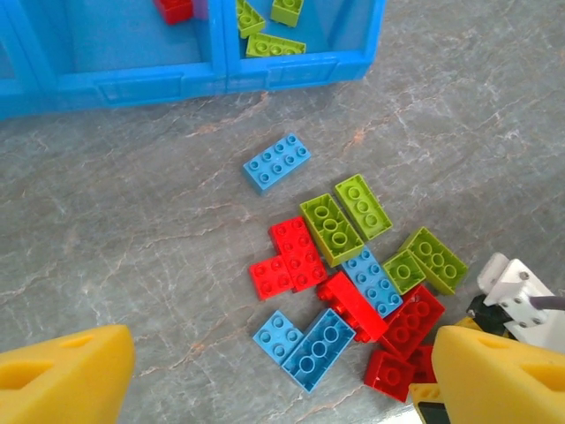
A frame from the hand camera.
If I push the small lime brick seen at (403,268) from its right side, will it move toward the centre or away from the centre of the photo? toward the centre
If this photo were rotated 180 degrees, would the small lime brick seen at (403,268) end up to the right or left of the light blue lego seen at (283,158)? left
